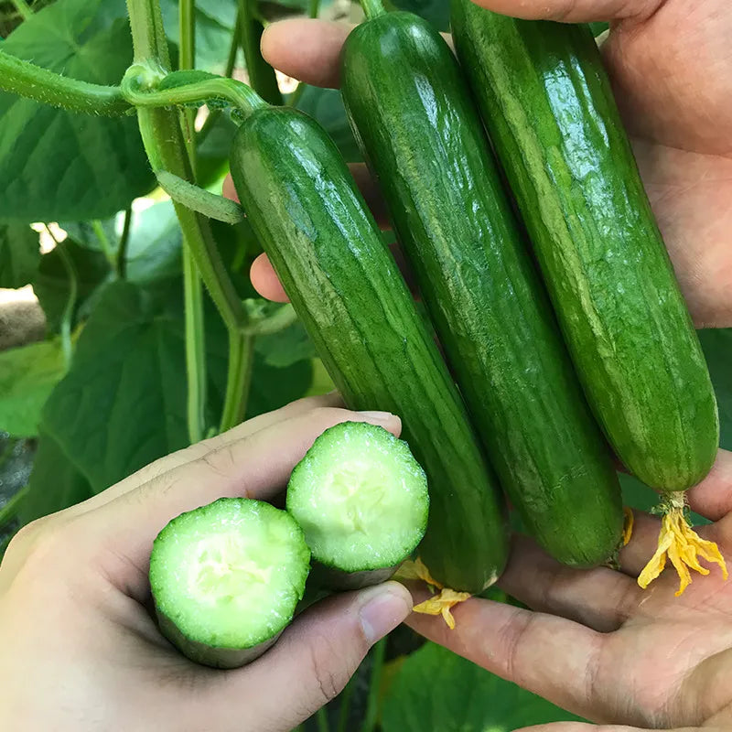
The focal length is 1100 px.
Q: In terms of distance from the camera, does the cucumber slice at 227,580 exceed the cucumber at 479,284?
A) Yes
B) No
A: B
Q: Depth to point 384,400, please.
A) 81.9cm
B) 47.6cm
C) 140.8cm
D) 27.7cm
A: D
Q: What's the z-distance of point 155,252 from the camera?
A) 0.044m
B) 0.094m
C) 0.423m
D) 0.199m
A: C
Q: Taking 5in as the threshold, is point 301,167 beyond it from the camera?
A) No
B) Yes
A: B
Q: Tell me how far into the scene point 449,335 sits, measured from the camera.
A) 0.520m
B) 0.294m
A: B
